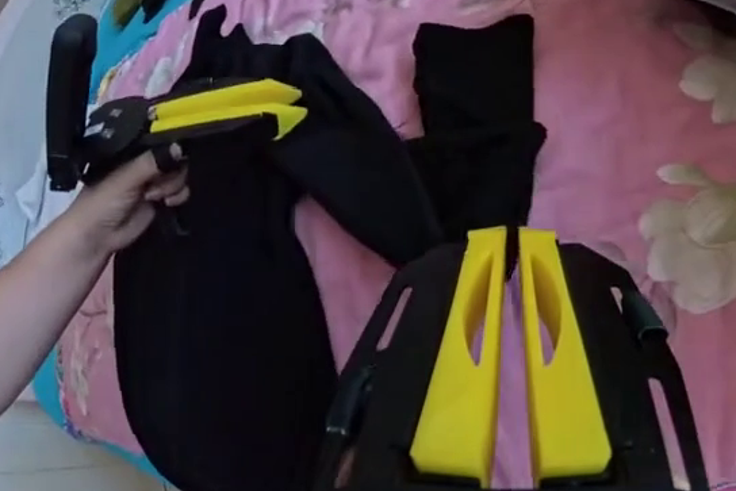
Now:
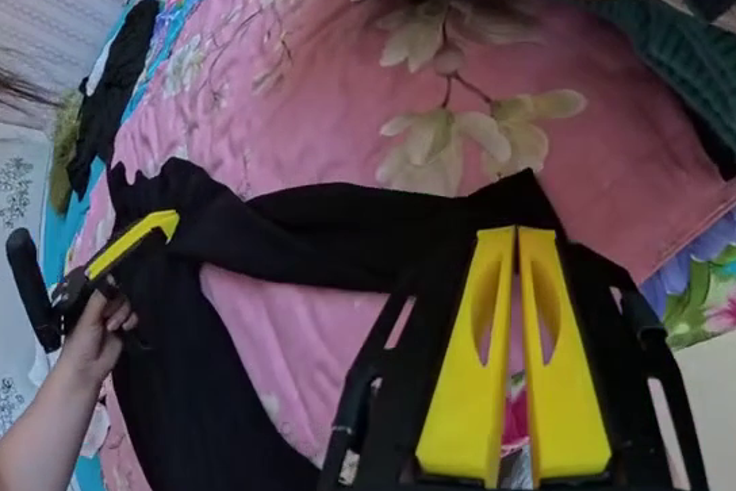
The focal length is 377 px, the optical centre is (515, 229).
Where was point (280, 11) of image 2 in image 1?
out of view
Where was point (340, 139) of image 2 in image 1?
[596, 149]
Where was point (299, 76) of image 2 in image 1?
[546, 29]
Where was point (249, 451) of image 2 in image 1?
[299, 448]
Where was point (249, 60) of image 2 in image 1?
out of view
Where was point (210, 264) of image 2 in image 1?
[325, 204]
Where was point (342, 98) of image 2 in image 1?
[611, 96]
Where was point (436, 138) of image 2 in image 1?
[729, 223]
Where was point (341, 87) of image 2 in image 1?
[611, 80]
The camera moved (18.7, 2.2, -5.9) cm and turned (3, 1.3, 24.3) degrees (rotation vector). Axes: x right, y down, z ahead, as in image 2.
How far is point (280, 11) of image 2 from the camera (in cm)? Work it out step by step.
Match in image 1: out of view, so can't triangulate
Depth ≈ 40.0 cm
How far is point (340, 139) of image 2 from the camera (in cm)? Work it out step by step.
Match in image 1: (596, 149)
Lens distortion: too large to triangulate
Depth ≈ 32.3 cm
